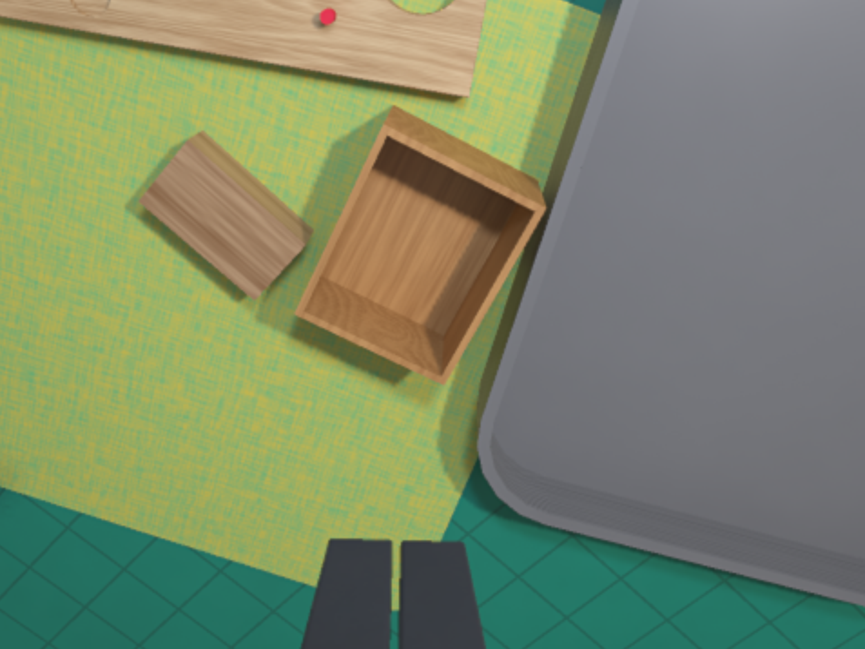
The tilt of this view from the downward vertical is 22°.
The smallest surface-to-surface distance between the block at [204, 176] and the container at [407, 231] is 0.009 m.
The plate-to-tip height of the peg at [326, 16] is 0.009 m.
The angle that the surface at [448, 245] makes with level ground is 0°.
